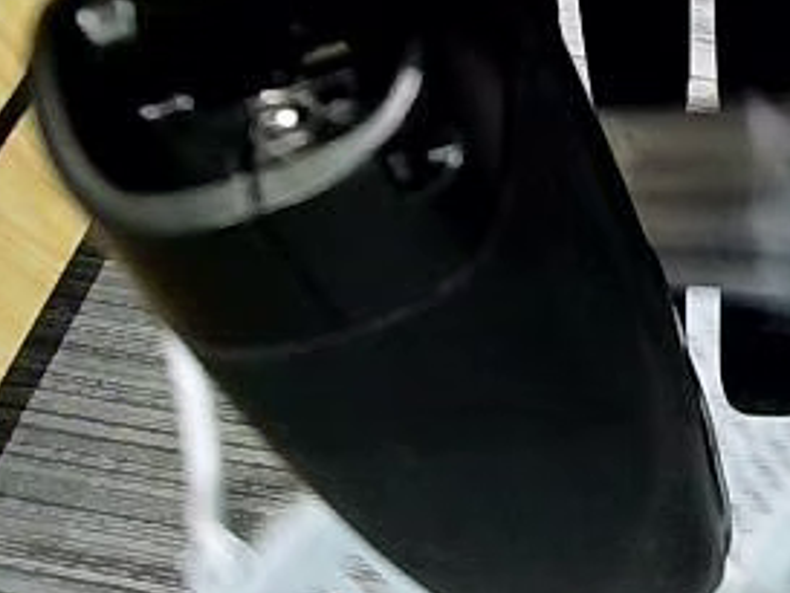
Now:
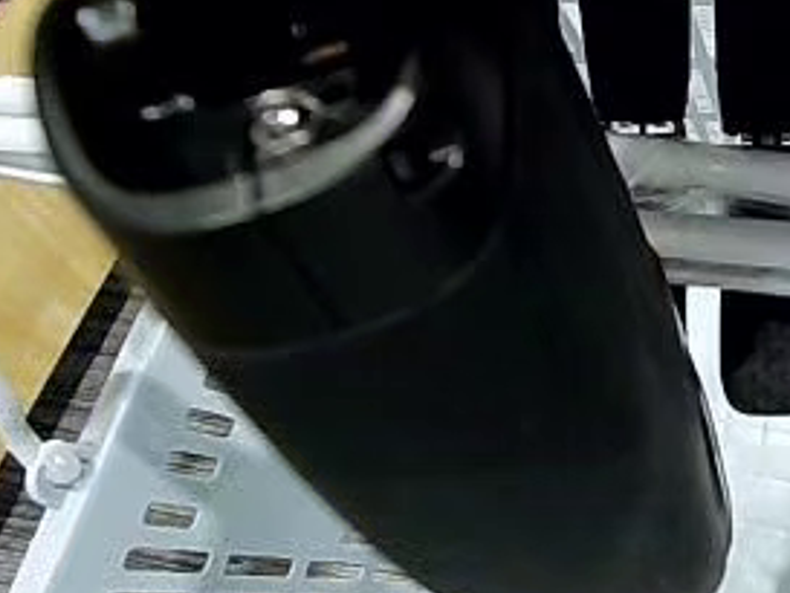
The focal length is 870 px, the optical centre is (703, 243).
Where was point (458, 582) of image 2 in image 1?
on the gripper
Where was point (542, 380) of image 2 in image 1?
on the gripper
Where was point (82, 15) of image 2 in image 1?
on the gripper
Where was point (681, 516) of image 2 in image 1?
on the gripper
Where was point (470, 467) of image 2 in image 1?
on the gripper
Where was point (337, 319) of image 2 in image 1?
on the gripper
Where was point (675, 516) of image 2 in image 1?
on the gripper
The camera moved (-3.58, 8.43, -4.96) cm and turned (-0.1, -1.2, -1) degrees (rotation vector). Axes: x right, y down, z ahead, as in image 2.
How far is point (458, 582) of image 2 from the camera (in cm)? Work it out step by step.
Match in image 1: it moves with the camera, so can't triangulate
Estimated depth ~ 8.7 cm
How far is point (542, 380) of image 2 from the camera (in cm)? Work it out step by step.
Match in image 1: it moves with the camera, so can't triangulate
Estimated depth ~ 7.0 cm
